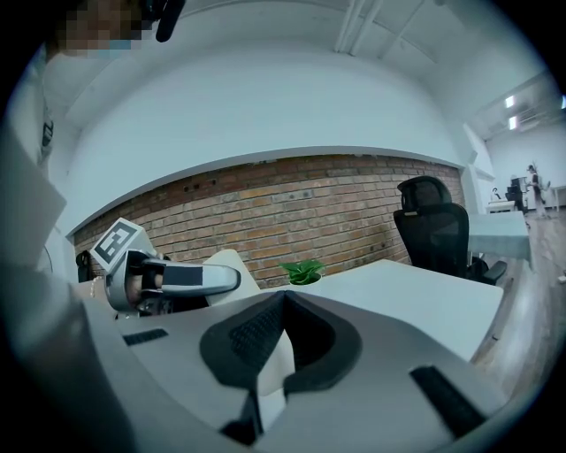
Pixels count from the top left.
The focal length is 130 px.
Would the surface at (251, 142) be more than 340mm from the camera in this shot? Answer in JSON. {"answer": true}
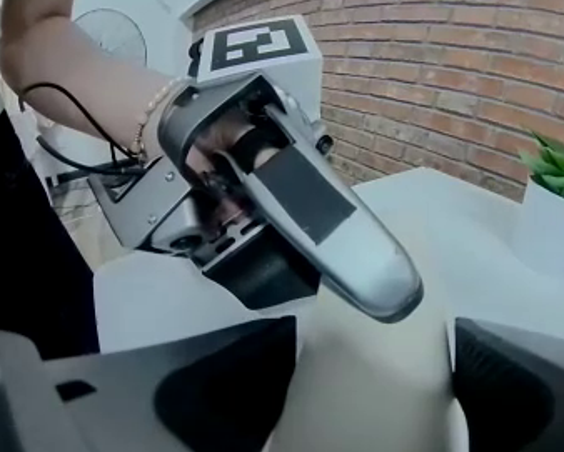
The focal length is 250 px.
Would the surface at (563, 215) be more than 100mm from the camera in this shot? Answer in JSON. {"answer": true}
